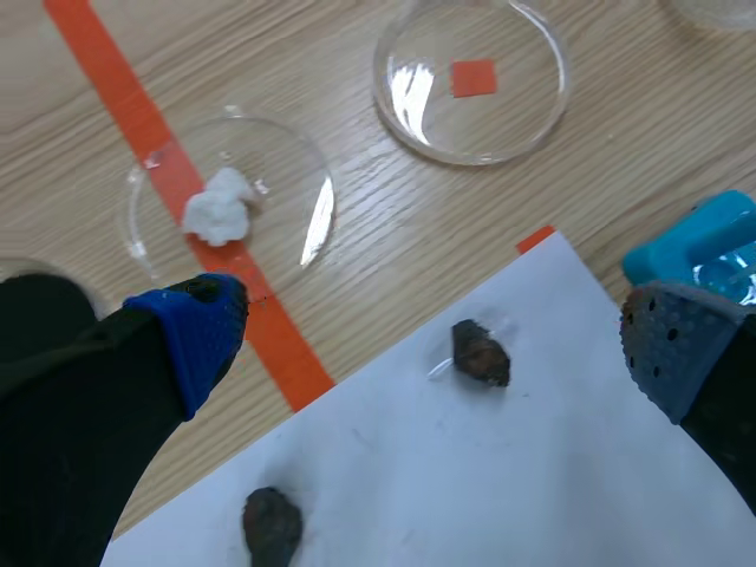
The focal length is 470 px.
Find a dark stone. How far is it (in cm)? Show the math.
Pixel: (480, 352)
Edges: (480, 325), (480, 380)
Span in the image = 380 - 325 = 55 px
Real span: about 2.1 cm
Depth = focal length * real span / span in the image = 470 * 2.1 / 55 = 17.9 cm
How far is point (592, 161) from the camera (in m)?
0.212
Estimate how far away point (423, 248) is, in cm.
20.2
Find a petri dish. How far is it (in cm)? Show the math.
Pixel: (470, 77)
Edges: (373, 82), (569, 82)
Span in the image = 569 - 373 = 196 px
Real span: about 9.4 cm
Depth = focal length * real span / span in the image = 470 * 9.4 / 196 = 22.5 cm
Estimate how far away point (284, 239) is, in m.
0.204
